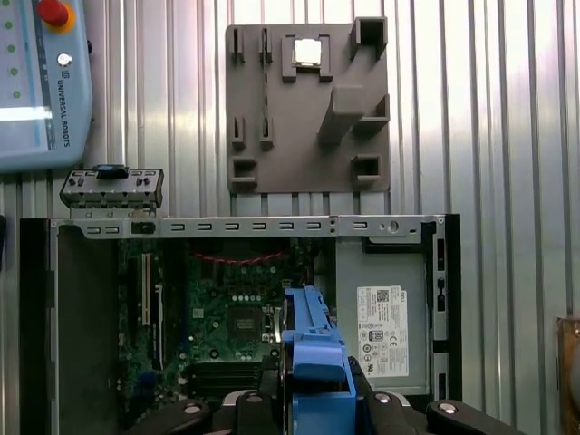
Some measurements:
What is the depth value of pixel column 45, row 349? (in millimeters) 288 mm.
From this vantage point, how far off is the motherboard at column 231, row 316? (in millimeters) 442 mm.
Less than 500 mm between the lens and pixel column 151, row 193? Yes.
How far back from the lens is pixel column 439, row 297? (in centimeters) 29.6 cm.
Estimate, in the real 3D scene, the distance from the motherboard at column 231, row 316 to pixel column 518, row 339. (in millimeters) 374 mm.
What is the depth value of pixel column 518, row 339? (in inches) 18.3 in.
